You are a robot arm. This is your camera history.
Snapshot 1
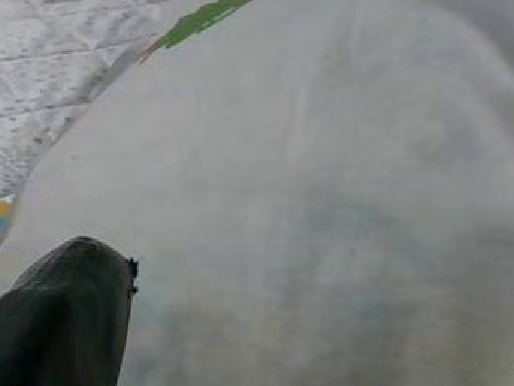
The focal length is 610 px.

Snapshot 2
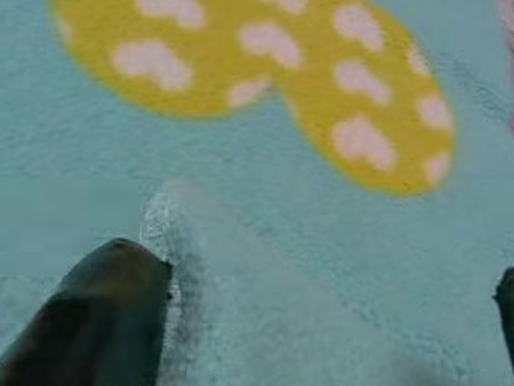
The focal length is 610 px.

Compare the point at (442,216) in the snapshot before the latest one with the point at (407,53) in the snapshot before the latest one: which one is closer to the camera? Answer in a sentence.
Out of the point at (442,216) in the snapshot before the latest one and the point at (407,53) in the snapshot before the latest one, closest to the camera is the point at (442,216) in the snapshot before the latest one.

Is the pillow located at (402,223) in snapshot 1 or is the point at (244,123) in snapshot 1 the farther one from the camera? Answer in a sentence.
As for the pillow located at (402,223) in snapshot 1 and the point at (244,123) in snapshot 1, the farther away is the point at (244,123) in snapshot 1.

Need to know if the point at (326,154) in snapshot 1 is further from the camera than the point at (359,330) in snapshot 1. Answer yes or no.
yes

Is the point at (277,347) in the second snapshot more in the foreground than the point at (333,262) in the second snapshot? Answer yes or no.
yes

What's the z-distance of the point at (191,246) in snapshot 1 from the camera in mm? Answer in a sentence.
The z-distance from the camera to the point at (191,246) in snapshot 1 is 163 millimeters.

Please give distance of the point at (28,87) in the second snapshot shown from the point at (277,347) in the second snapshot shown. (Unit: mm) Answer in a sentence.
The straight-line distance between the point at (28,87) in the second snapshot shown and the point at (277,347) in the second snapshot shown is 79 millimeters.

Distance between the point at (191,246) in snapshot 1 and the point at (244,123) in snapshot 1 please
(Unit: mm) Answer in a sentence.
From the point at (191,246) in snapshot 1 to the point at (244,123) in snapshot 1 it is 41 millimeters.

